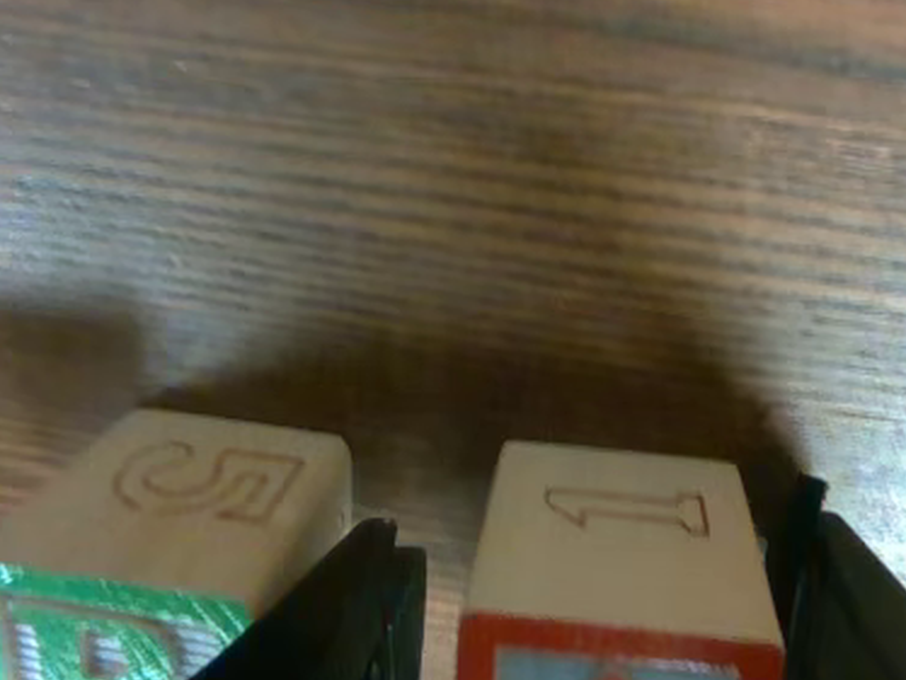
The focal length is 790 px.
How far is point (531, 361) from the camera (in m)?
0.10
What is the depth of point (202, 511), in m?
0.09
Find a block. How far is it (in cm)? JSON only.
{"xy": [616, 627], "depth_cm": 6.9}
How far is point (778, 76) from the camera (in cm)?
8.4
